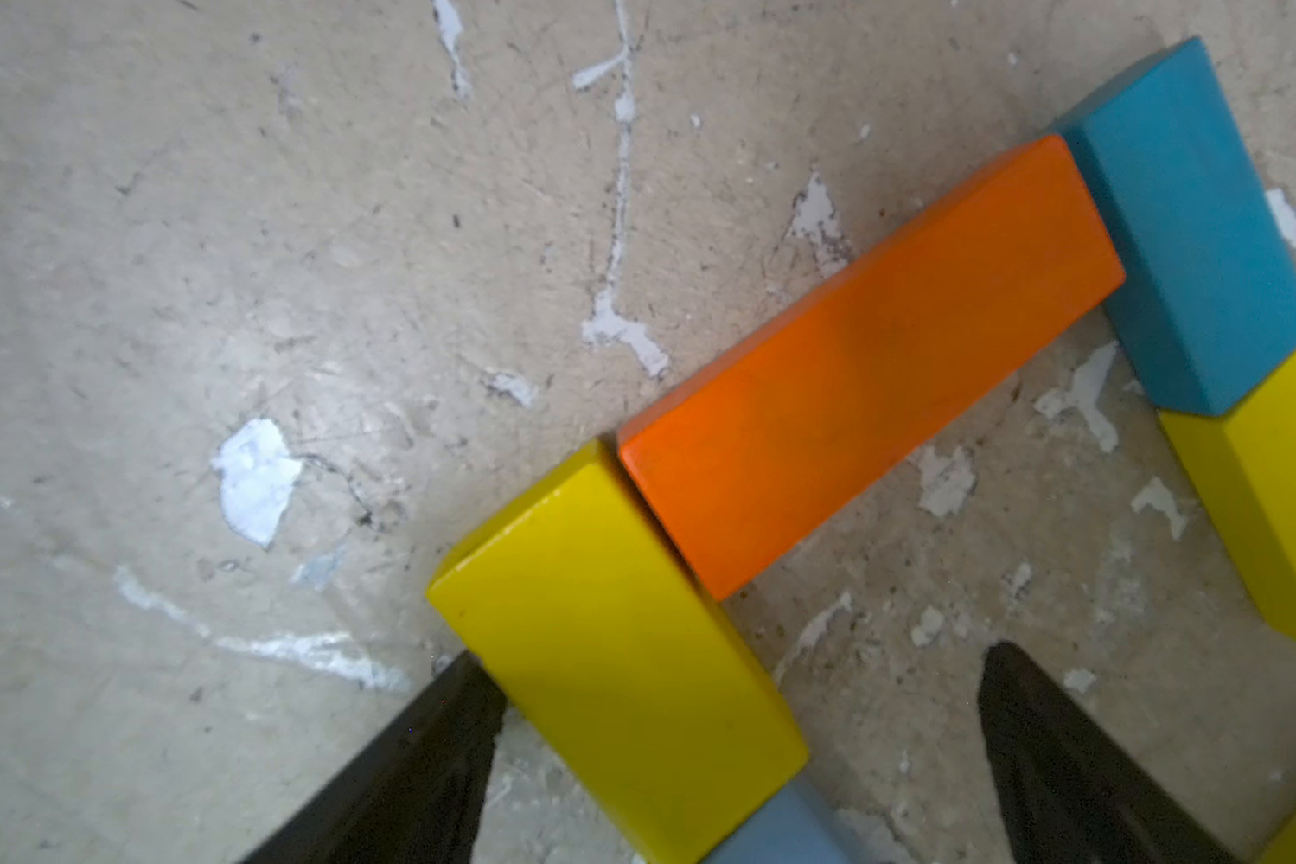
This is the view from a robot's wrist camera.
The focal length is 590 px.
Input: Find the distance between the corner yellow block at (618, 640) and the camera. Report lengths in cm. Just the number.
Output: 8.8
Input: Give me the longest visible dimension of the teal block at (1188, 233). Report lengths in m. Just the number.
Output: 0.061
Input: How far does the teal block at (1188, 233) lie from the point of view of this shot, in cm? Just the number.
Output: 10.6
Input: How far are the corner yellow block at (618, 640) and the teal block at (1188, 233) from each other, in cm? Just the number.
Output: 11.8
